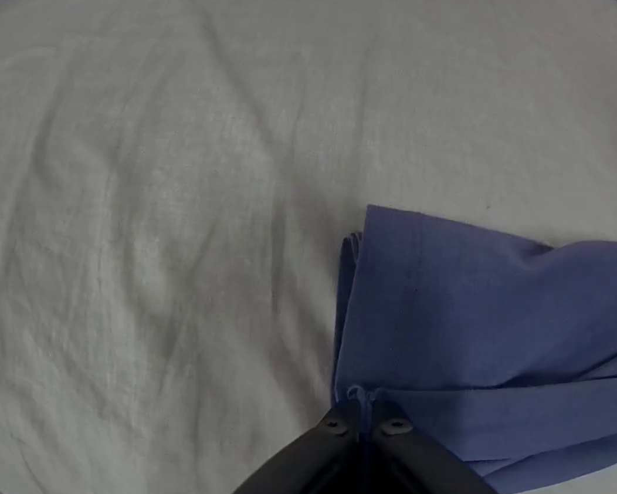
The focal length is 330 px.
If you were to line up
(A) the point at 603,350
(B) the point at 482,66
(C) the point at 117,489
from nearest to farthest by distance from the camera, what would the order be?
(C) the point at 117,489, (A) the point at 603,350, (B) the point at 482,66

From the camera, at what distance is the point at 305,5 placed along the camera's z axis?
0.226 metres

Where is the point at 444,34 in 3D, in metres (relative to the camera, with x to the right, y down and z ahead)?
(0.102, -0.173, 0.217)

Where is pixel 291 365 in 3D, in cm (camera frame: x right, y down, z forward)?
(-0.7, 4.3, 11.9)

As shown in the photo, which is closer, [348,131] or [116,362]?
[116,362]

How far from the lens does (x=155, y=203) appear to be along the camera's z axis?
146mm

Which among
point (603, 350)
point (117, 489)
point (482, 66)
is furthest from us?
point (482, 66)

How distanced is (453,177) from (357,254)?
0.227 feet

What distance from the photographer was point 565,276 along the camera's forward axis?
124 mm

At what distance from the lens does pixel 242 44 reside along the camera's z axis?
19.9 cm

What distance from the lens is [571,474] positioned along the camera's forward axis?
0.096m

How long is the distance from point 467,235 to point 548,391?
3.15 inches

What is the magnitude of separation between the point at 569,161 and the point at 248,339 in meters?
0.218

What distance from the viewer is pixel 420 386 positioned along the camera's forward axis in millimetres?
115

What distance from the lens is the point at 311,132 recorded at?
16.5cm

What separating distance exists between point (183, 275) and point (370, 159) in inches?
3.99

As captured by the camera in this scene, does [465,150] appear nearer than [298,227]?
No

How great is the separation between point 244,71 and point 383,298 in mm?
158

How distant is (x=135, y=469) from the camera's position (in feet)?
0.329

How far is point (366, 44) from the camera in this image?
20.2 centimetres

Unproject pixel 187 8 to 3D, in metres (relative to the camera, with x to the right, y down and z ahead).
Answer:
(-0.110, -0.198, 0.226)
